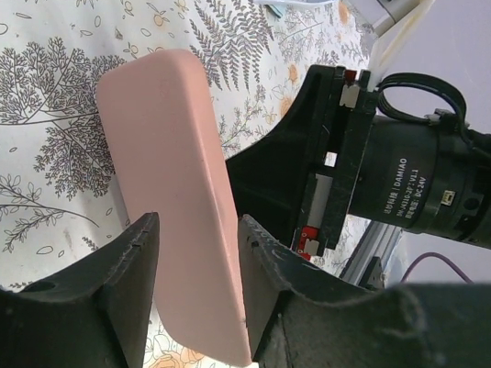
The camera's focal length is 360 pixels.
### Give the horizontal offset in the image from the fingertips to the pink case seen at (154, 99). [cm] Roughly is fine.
Probably 2 cm left.

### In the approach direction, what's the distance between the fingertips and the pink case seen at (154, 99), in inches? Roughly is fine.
2 in forward.

